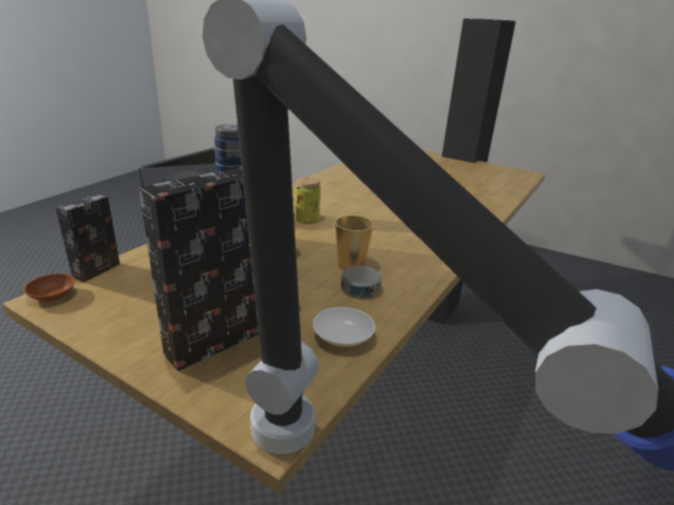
Work out which of the jar near x=308, y=199 and the box near x=88, y=237 is closer to the camera.

The box

How far off is the cup near x=352, y=240 from the bowl near x=343, y=326, in inches?

8.7 inches

between pixel x=200, y=357 and pixel x=25, y=279 which is further from camera

Pixel x=25, y=279

Looking at this photo, what's the depth of the bowl near x=343, y=326, in inches?

35.1 inches

What's the depth to the cup near x=352, y=240, in inches?

40.9 inches

At what distance from the camera does pixel x=315, y=459 appear, in inches?

61.7 inches

